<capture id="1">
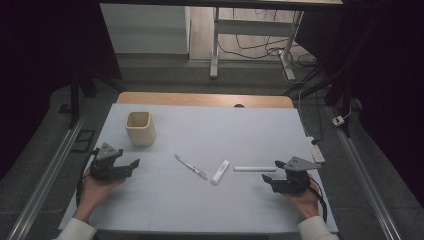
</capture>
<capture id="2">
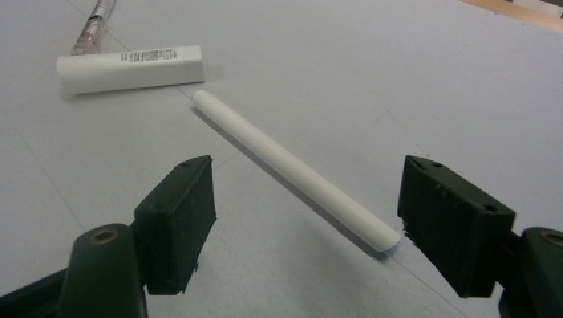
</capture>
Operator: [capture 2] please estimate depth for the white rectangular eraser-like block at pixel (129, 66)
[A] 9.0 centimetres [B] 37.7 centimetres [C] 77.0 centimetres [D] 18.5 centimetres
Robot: [D] 18.5 centimetres
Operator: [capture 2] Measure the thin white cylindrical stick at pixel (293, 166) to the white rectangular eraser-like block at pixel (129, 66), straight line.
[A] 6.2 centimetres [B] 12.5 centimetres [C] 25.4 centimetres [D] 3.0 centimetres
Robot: [B] 12.5 centimetres
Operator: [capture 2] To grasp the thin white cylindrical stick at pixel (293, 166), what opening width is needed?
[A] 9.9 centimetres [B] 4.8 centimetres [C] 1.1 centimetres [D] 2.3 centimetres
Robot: [C] 1.1 centimetres
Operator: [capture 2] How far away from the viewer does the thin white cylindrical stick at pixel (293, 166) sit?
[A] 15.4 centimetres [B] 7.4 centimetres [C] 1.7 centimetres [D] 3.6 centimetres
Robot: [A] 15.4 centimetres
